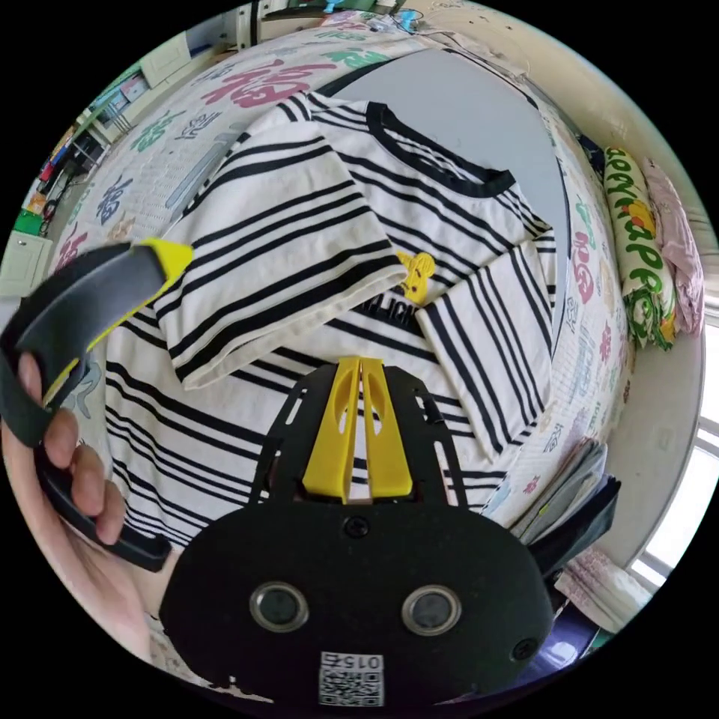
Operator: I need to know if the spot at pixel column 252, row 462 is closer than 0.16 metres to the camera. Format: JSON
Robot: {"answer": false}
